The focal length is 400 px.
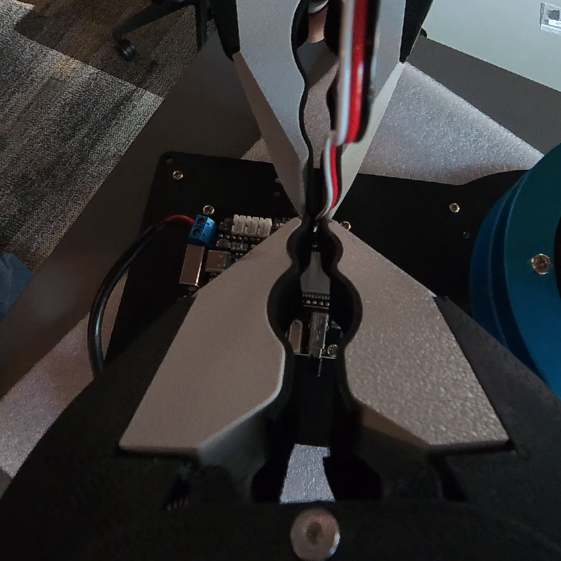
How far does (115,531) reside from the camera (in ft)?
0.182

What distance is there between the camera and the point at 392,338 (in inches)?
3.28

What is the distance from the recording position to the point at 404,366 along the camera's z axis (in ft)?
0.252

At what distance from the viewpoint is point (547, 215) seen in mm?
119

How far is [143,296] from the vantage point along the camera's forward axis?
0.191 metres

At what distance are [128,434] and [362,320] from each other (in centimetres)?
4.9

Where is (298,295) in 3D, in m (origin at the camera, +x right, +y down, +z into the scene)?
(0.006, 0.004, 0.113)

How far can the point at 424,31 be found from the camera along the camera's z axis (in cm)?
64.3

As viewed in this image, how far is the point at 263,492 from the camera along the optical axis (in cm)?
17.2

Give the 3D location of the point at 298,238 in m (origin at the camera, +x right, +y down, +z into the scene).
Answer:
(0.006, -0.013, 0.120)

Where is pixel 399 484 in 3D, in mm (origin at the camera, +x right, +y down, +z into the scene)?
(18, 30, 59)

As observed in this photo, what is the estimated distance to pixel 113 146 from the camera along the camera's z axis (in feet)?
4.685

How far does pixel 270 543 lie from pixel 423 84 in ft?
0.784

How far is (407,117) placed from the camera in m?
0.216

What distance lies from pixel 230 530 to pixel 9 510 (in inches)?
1.29
